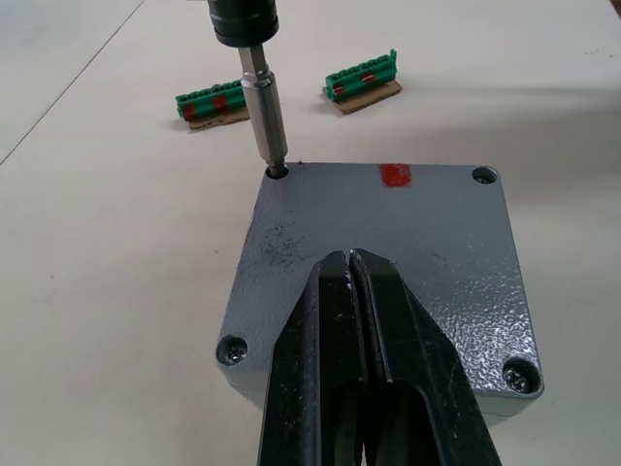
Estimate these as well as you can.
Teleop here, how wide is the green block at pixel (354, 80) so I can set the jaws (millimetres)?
15 millimetres

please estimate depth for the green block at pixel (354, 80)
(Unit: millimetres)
232 millimetres

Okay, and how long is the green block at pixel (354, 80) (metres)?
0.046 metres

